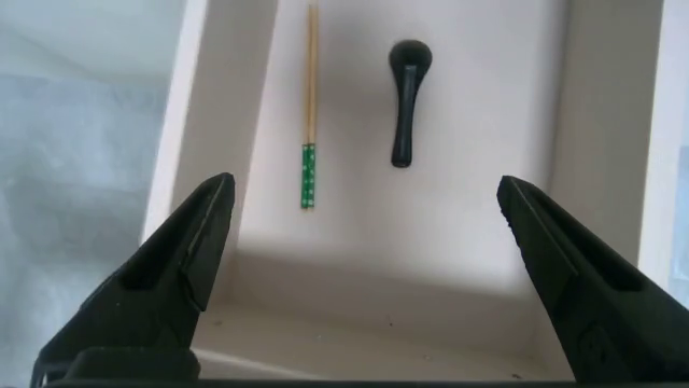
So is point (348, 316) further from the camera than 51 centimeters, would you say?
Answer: No
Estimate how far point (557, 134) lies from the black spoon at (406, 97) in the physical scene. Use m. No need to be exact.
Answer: About 0.17 meters
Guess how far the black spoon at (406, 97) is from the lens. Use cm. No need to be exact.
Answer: About 38 centimeters
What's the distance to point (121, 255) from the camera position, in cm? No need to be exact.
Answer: About 86 centimeters
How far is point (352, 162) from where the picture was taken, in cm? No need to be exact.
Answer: About 40 centimeters
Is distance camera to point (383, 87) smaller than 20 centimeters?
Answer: No
